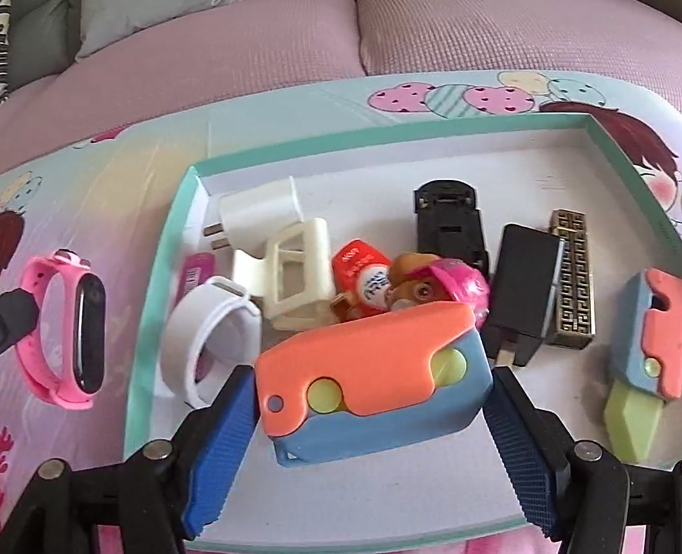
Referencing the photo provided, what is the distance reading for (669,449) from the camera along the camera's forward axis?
0.407 ft

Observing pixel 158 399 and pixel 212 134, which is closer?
pixel 158 399

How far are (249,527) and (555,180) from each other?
0.878 feet

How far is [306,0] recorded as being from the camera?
0.617 meters

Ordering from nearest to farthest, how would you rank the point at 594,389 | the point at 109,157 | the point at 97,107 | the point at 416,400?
the point at 416,400
the point at 594,389
the point at 109,157
the point at 97,107

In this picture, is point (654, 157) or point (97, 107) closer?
point (654, 157)

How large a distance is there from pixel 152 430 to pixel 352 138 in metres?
0.208

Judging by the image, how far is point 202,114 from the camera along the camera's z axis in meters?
0.354

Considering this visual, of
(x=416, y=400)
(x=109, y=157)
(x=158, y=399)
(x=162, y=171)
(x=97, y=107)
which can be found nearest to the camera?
(x=416, y=400)

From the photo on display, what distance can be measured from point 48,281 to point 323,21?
0.562 meters

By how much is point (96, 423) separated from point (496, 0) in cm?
70.0

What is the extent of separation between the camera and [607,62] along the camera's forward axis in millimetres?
363

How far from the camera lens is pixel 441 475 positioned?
0.148m

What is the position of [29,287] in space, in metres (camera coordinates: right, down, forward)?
(-0.135, 0.005, 0.132)

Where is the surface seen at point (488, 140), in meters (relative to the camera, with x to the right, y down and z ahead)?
(0.100, -0.094, 0.246)

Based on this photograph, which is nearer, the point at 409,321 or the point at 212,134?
the point at 409,321

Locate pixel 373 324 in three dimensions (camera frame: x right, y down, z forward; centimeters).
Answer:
(1.0, 1.4, 11.5)

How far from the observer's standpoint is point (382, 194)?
0.799ft

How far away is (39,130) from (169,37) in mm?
274

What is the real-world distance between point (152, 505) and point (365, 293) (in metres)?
0.136

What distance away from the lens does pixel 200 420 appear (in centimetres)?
9.0

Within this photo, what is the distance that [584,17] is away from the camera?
16.83 inches

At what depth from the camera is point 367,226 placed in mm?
231
